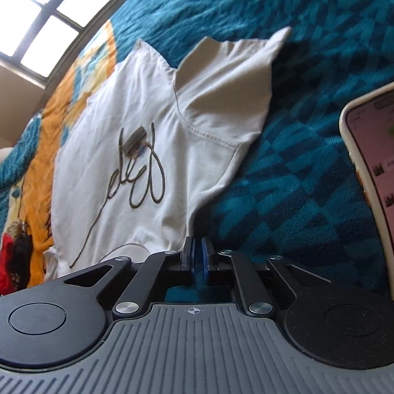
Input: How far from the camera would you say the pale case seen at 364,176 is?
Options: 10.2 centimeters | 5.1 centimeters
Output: 10.2 centimeters
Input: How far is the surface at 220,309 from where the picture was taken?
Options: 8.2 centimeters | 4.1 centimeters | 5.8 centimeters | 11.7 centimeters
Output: 5.8 centimeters
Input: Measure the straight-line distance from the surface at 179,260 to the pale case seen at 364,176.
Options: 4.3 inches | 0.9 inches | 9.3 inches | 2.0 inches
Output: 4.3 inches
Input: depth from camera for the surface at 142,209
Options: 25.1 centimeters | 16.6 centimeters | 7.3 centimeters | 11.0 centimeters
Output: 25.1 centimeters
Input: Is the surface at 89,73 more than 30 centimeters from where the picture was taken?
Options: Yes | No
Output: Yes
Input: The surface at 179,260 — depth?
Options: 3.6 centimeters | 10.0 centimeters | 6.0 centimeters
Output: 10.0 centimeters
